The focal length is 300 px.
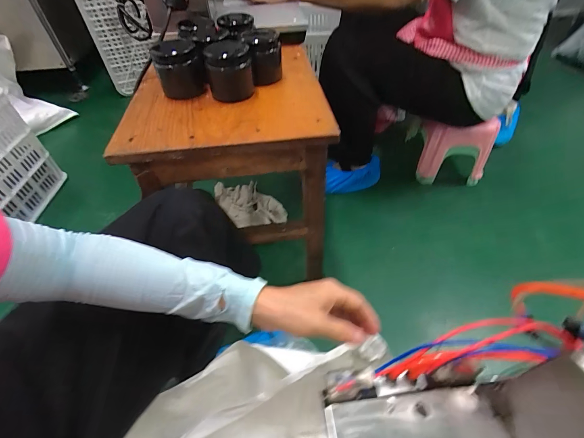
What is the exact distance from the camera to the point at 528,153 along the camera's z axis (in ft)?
3.283

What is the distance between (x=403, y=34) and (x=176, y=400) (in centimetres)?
99.1

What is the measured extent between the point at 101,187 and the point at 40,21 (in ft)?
2.198

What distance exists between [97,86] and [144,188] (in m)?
1.292

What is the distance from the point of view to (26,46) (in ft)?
4.050

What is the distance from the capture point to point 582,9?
5.152ft

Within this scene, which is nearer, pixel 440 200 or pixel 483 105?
pixel 483 105

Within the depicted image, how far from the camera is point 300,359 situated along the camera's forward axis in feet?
1.634

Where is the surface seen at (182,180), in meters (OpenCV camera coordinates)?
(-0.158, -0.056, 0.427)

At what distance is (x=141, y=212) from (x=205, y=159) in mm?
105

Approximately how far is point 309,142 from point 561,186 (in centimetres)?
93.4

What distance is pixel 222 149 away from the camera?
0.383 meters

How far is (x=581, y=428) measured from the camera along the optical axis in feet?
0.882

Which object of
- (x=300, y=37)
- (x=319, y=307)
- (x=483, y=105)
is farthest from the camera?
(x=483, y=105)

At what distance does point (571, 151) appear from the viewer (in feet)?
3.094

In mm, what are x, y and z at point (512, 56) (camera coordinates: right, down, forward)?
(515, -380, 694)

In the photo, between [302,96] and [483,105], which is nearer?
[302,96]

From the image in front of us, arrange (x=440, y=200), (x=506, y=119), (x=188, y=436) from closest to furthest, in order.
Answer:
(x=188, y=436) → (x=440, y=200) → (x=506, y=119)

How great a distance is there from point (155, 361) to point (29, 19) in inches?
58.80

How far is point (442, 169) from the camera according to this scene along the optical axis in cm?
95.5

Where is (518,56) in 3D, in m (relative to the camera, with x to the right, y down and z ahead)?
(0.518, -0.371, 0.677)

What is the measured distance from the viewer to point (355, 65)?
80.5cm

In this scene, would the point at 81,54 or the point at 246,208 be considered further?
the point at 81,54
